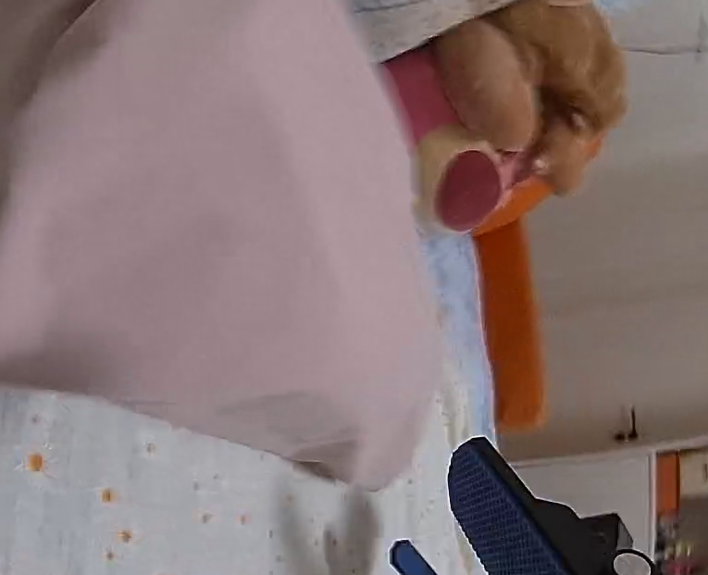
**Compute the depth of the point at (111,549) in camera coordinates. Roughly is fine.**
0.16 m.

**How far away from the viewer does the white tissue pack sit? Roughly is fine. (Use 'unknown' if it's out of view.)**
unknown

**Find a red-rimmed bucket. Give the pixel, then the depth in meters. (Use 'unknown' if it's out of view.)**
unknown

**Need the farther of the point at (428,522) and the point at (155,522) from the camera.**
The point at (428,522).

